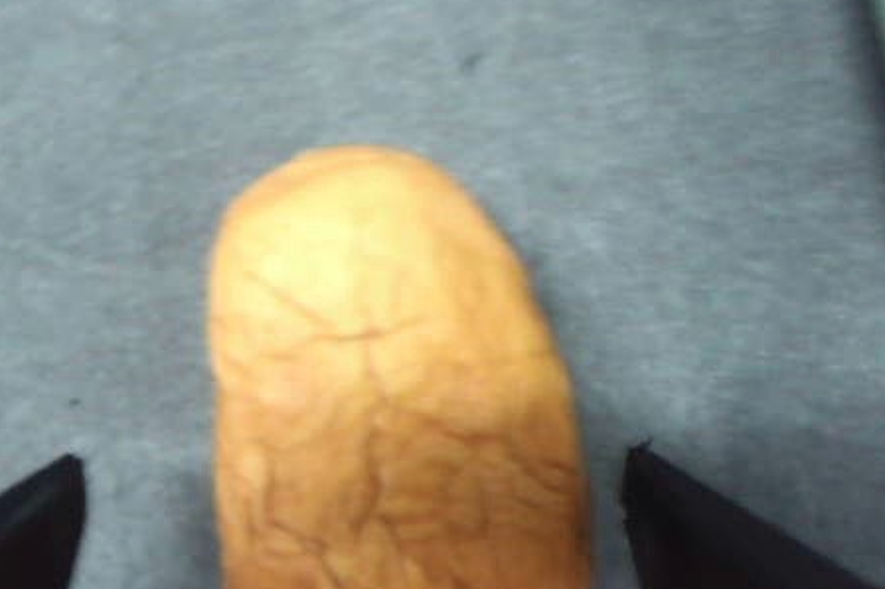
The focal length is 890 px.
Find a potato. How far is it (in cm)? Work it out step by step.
Pixel: (402, 477)
Opposite edges: (216, 454), (575, 440)
Span in the image = sqrt((575 - 216)**2 + (454 - 440)**2) = 359 px
Physical span ~ 5.2 cm
Depth = focal length * physical span / span in the image = 890 * 5.2 / 359 = 12.9 cm
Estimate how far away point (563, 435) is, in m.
0.128
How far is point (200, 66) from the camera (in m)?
0.164
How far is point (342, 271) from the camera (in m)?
0.126
